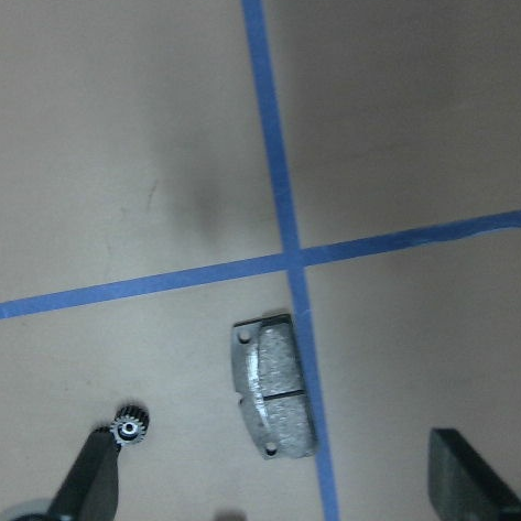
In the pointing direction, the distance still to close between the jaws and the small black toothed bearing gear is 0.14 metres.
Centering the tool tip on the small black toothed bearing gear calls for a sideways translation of 0.07 metres to the left.
